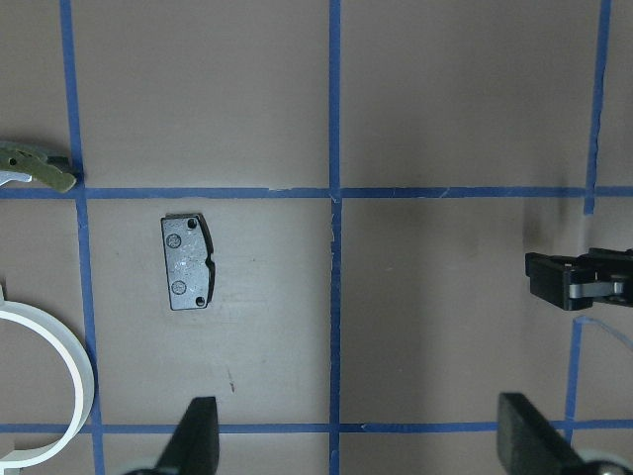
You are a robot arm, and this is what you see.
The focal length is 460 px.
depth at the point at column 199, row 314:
449mm
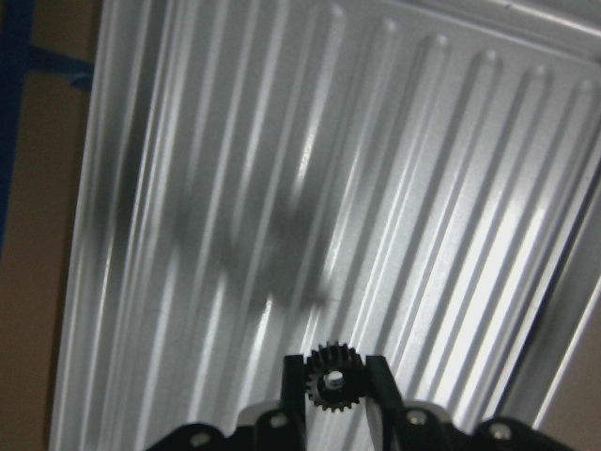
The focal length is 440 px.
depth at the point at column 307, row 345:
182mm
